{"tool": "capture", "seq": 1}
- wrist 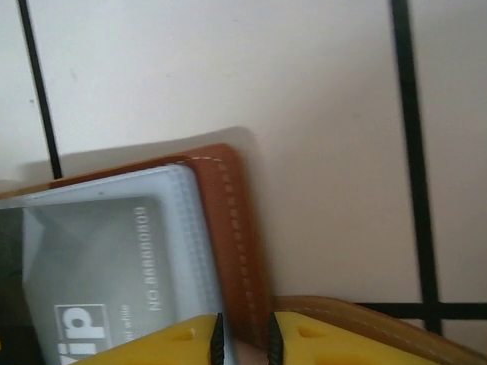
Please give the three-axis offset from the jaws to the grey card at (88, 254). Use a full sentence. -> To touch the grey card at (88, 254), the robot must shift its gripper 4.2 cm left, 0.9 cm up and 1.9 cm forward.
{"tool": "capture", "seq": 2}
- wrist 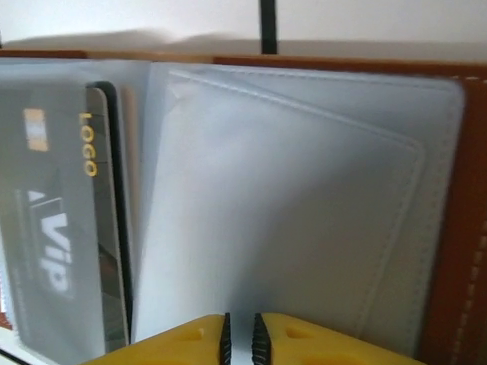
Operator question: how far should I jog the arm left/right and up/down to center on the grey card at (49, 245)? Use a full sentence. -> To point right at the grey card at (49, 245), I need to shift 5.6 cm left and 0.7 cm up.
